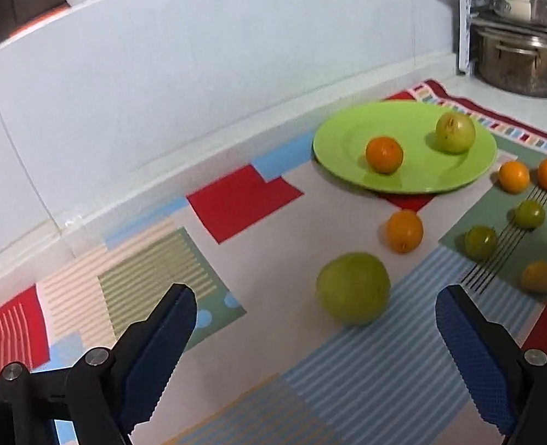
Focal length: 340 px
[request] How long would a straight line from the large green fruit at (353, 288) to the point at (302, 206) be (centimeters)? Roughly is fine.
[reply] Around 15 centimeters
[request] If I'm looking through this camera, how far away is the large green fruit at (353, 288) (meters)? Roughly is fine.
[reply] Around 0.20 meters
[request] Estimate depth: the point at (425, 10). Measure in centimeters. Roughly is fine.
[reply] Around 45 centimeters
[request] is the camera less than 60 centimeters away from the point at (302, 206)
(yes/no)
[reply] Yes
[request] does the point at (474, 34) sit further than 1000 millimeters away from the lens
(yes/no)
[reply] No
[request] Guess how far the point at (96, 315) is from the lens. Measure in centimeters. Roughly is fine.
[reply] Around 28 centimeters
